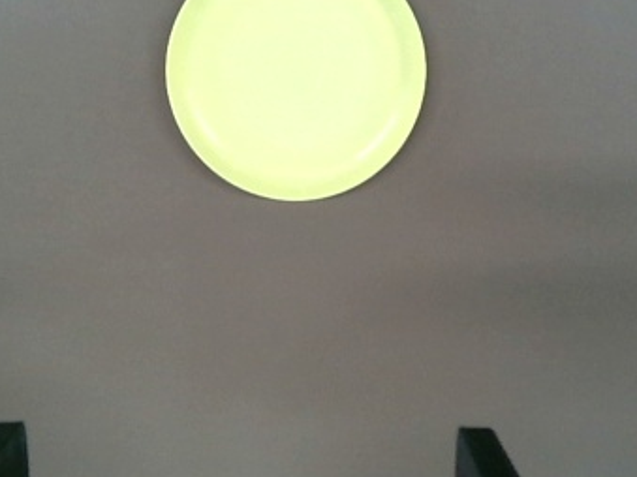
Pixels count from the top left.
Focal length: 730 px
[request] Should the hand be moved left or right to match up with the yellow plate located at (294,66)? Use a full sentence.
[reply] Horizontally, the yellow plate located at (294,66) is offset from the gripper to the right.
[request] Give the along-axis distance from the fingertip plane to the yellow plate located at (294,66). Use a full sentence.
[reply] Along the gripper's pointing direction, the yellow plate located at (294,66) lies ahead of the fingertips by 15.0in.
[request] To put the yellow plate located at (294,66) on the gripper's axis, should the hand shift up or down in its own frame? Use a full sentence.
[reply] For pointing at the yellow plate located at (294,66), the required vertical shift in the gripper frame is up.
